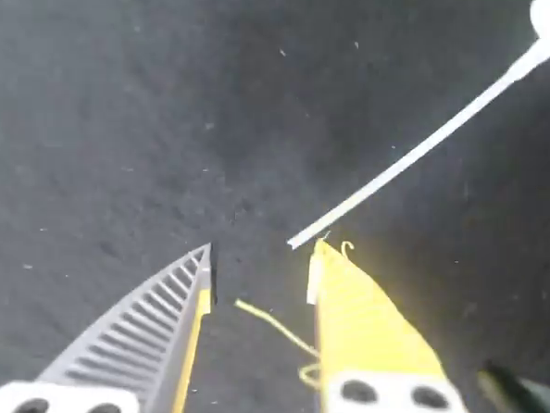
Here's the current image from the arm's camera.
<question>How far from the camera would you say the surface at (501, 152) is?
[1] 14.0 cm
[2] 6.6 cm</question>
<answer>[1]</answer>
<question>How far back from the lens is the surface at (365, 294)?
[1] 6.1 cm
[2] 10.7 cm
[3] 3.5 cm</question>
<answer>[2]</answer>
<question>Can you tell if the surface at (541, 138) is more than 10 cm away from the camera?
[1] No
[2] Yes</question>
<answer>[2]</answer>
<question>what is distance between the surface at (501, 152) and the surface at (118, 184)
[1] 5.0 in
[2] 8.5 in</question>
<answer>[1]</answer>
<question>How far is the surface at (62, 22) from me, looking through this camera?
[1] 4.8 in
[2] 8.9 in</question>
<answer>[1]</answer>
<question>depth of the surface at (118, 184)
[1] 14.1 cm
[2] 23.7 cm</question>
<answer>[1]</answer>
